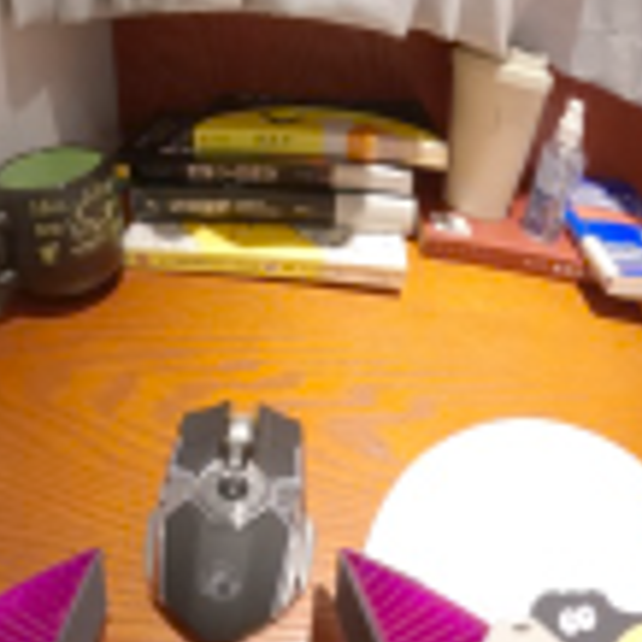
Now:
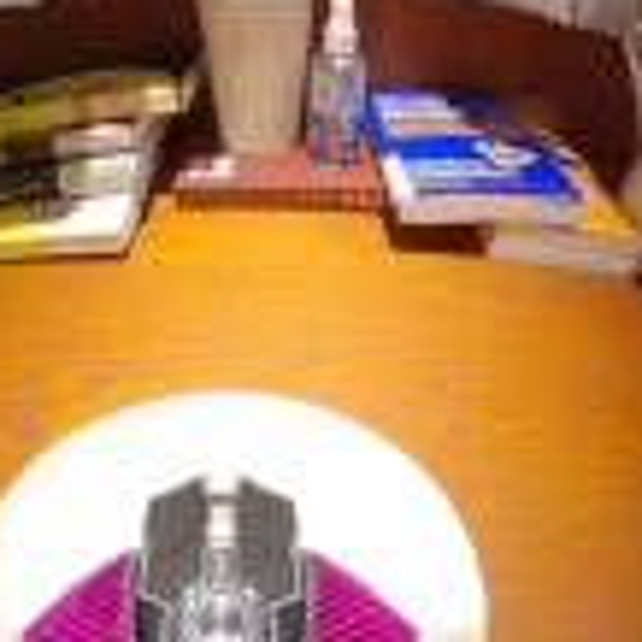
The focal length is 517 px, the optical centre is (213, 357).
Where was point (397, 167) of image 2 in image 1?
[597, 247]
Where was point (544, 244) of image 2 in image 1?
out of view
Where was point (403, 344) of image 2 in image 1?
[623, 391]
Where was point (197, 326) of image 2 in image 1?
[485, 363]
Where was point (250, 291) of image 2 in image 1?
[513, 338]
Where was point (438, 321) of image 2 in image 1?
[638, 374]
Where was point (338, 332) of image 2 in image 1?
[584, 378]
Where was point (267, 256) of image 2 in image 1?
[513, 309]
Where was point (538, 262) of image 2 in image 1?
out of view
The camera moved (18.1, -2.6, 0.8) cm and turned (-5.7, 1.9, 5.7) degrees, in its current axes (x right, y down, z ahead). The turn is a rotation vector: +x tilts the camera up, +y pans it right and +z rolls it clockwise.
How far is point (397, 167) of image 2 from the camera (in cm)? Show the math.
In image 1: (597, 247)
Lens distortion: too large to triangulate
Depth by eye ≈ 34.3 cm
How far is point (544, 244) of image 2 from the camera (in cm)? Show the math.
In image 1: out of view, so can't triangulate
Depth by eye ≈ 32.0 cm
